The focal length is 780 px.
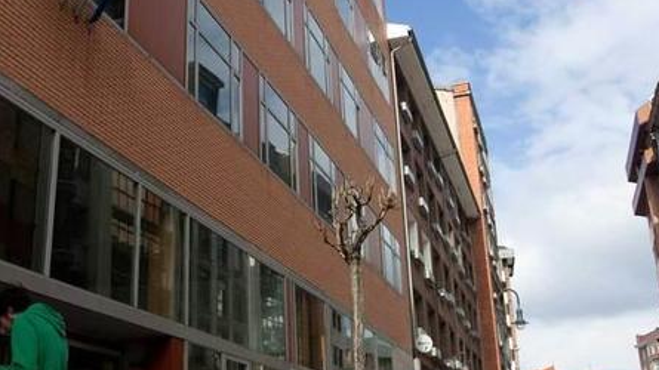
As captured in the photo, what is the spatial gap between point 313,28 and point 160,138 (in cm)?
1169

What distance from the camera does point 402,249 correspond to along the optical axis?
3141cm

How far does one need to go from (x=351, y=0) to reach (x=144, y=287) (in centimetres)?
1991

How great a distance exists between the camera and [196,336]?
1223 cm

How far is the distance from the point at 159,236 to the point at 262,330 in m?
4.57

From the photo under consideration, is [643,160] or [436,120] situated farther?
[643,160]

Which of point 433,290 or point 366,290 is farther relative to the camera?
point 433,290

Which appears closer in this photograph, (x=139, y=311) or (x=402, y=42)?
(x=139, y=311)

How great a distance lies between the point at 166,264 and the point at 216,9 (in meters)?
5.88

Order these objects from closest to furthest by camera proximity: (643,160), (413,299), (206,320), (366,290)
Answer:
(206,320) < (366,290) < (413,299) < (643,160)

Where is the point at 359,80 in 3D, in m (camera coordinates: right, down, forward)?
(1.01, -3.74, 28.04)

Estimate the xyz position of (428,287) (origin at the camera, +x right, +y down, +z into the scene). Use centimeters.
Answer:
(456, 480, 3681)

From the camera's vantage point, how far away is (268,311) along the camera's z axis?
16.0 metres

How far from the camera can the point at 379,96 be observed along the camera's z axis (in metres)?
31.6

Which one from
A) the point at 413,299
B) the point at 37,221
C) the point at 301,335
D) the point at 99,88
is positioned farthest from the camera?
the point at 413,299

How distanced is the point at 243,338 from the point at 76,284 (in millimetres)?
5697

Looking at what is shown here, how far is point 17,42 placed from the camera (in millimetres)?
8729

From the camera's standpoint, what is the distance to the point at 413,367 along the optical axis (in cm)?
3034

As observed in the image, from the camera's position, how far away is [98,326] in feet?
33.6

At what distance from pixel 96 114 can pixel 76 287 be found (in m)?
2.48

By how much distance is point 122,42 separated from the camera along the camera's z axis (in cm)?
1124

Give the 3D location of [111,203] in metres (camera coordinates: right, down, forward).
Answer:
(-2.96, 0.25, 10.38)

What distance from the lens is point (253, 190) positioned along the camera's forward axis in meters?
16.1
